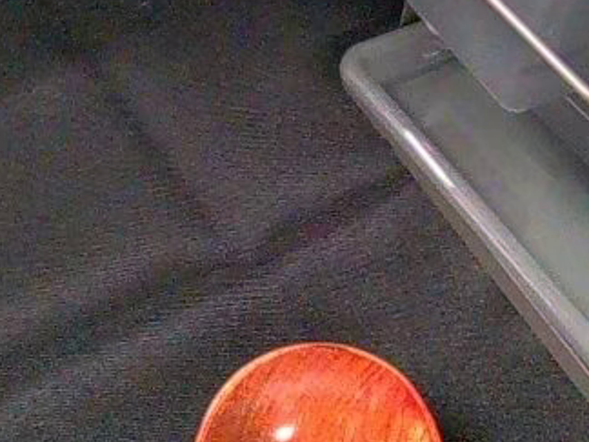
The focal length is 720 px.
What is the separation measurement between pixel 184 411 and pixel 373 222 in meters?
0.09

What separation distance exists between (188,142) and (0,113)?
0.224 ft

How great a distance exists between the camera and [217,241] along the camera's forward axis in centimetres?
23.1

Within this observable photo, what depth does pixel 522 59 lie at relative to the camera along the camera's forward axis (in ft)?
0.62

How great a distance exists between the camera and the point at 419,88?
0.26 m

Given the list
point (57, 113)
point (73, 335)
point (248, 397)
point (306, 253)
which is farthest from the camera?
point (57, 113)

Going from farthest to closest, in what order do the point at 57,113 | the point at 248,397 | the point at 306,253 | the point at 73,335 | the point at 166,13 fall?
the point at 166,13, the point at 57,113, the point at 306,253, the point at 73,335, the point at 248,397

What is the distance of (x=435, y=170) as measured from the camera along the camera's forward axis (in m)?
0.23

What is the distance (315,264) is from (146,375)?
0.207 feet

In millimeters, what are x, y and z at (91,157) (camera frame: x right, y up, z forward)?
(-70, 22, 245)

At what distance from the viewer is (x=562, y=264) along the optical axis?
225 mm

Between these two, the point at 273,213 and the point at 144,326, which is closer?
the point at 144,326

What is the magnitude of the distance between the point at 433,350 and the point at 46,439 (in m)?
0.11

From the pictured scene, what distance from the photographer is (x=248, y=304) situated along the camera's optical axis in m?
0.22

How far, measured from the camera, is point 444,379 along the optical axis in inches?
8.38

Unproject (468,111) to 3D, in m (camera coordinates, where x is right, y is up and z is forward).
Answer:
(0.061, 0.038, 0.252)

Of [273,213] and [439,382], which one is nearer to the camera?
[439,382]

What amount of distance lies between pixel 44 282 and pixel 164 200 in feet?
0.15

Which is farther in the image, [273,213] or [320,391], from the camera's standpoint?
[273,213]

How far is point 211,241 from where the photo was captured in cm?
23.1

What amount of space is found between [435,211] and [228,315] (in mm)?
78

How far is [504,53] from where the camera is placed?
0.20 m

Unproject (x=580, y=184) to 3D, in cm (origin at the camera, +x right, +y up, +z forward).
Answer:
(9.4, 1.2, 23.9)
